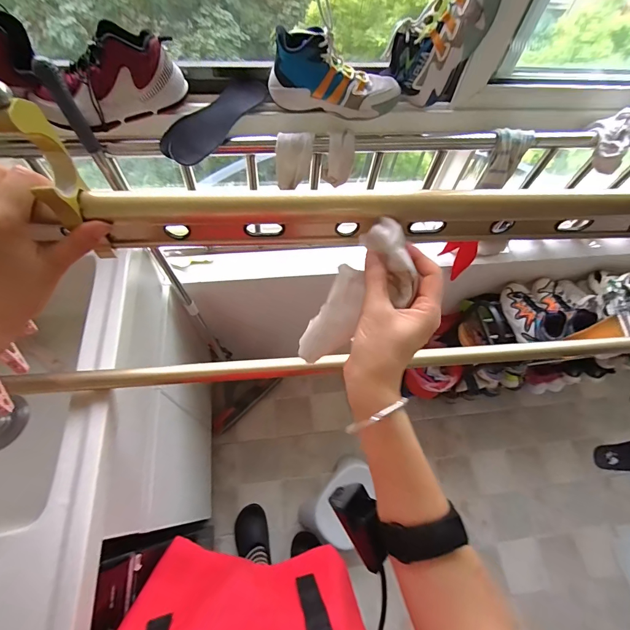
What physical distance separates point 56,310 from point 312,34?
0.683m

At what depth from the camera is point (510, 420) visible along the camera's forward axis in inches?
59.00

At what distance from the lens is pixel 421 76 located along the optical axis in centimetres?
63.9

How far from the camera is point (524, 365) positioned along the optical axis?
1141 mm

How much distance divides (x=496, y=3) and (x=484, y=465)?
1.395 m

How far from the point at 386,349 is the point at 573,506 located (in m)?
1.607

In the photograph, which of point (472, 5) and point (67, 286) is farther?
point (67, 286)

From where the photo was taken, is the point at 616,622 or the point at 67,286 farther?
the point at 616,622

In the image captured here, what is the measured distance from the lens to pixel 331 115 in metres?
0.697

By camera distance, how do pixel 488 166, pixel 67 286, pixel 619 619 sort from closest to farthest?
1. pixel 67 286
2. pixel 488 166
3. pixel 619 619

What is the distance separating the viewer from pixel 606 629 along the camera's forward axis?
3.774 ft

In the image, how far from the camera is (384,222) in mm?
280

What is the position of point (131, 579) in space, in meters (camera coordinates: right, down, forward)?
(-0.298, 0.430, 0.564)

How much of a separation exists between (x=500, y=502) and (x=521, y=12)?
4.725 feet

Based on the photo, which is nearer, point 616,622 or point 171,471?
point 171,471

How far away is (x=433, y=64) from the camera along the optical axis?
0.619 metres

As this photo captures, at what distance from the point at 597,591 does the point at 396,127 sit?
167.0 centimetres

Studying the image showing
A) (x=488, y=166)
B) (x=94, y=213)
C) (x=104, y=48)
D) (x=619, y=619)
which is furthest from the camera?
(x=619, y=619)

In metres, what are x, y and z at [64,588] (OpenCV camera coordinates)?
(-0.300, 0.328, 0.416)

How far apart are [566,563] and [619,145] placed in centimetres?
143.0

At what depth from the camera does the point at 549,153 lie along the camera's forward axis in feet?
2.528

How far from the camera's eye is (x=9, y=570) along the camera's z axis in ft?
1.377

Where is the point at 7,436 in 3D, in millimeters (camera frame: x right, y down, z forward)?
(-602, 237, 678)
